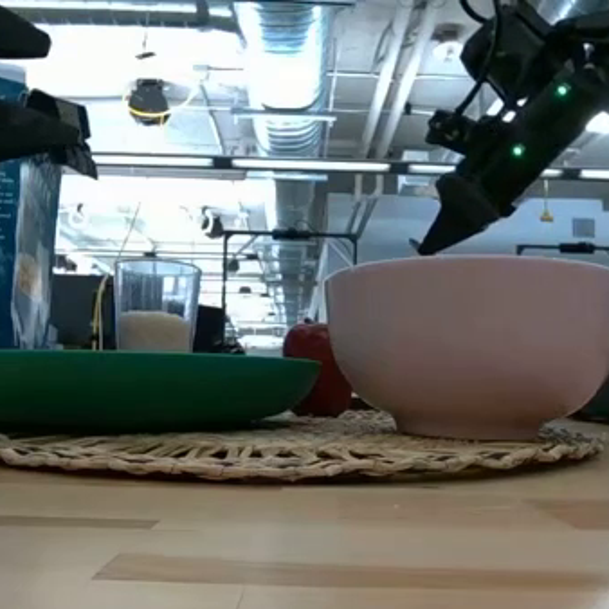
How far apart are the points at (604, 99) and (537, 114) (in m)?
0.052
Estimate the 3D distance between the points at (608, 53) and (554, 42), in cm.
4.8
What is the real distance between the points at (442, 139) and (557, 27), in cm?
12.6
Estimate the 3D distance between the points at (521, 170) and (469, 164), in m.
0.047
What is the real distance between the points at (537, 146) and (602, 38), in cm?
9.3
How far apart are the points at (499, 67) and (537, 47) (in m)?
0.034
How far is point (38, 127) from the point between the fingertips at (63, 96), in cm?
4.4
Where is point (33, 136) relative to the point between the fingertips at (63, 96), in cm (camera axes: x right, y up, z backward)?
-3.1, -1.1, -3.2
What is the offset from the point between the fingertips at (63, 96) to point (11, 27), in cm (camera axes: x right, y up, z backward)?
-0.4, 1.3, 4.6
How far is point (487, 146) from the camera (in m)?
0.536
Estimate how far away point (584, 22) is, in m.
0.479
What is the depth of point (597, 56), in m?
0.496
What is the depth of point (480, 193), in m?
0.494
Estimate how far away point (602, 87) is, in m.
0.486
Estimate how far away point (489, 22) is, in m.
0.533
